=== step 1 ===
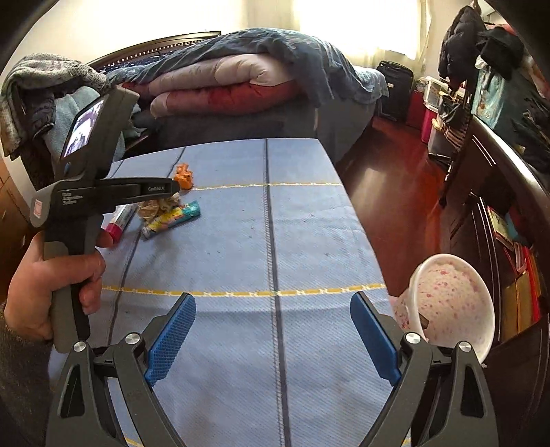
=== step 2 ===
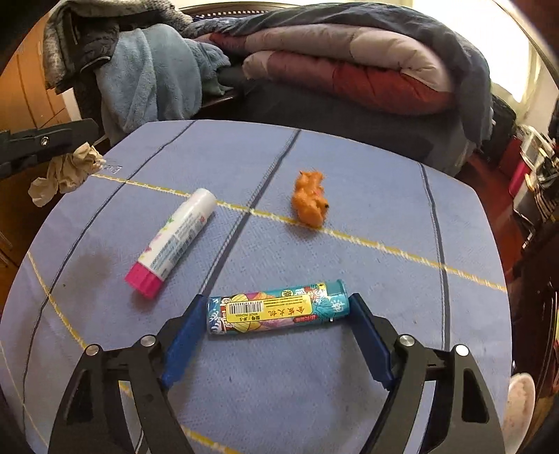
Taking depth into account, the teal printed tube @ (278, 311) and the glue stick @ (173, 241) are 3 in apart.
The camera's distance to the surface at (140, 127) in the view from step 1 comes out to 25 in.
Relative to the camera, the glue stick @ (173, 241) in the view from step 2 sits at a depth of 5 in.
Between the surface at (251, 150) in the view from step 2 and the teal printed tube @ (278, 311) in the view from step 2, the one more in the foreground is the teal printed tube @ (278, 311) in the view from step 2.
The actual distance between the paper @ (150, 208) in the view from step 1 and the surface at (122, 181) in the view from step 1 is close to 4 in.
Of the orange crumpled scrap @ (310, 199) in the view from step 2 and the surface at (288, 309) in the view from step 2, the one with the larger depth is the orange crumpled scrap @ (310, 199) in the view from step 2.
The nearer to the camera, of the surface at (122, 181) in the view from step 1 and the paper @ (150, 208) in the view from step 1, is the surface at (122, 181) in the view from step 1.
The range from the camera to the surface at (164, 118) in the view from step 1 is 23 in.
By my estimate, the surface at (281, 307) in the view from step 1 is 7 in from the camera.
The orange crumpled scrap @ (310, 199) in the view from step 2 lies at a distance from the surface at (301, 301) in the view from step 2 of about 3 in.
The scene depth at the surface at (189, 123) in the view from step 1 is 21 in.
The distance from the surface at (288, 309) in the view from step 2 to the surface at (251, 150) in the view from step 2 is 7 in.
